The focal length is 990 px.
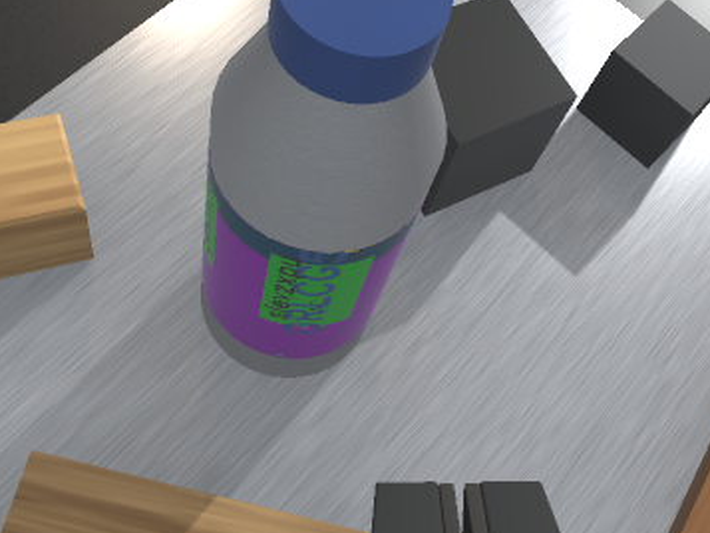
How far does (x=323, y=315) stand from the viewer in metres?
0.23

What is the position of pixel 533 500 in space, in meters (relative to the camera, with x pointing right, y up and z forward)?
(0.019, -0.025, 0.103)

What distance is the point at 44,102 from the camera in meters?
0.29

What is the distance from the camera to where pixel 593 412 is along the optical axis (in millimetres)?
278

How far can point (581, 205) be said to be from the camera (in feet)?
1.01

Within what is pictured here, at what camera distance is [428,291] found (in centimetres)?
28.6

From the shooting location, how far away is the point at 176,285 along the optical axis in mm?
274

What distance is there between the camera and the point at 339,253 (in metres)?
0.20

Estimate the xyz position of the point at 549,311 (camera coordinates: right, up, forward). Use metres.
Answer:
(0.057, -0.013, 0.289)

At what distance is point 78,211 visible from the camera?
0.25 m
